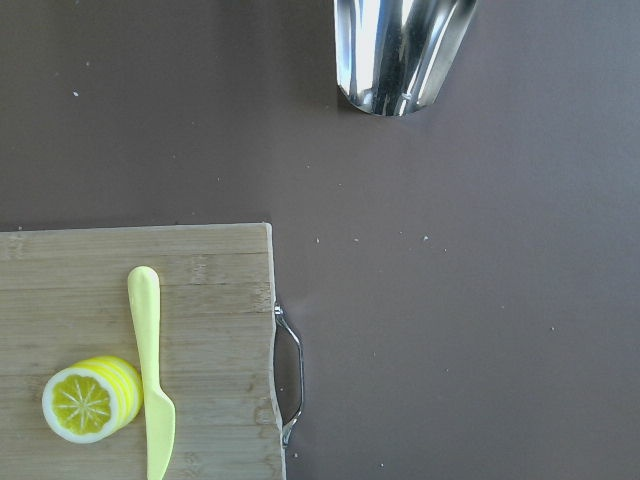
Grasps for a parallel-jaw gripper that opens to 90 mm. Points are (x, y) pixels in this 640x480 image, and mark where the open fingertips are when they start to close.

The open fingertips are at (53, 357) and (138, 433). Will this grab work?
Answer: Yes

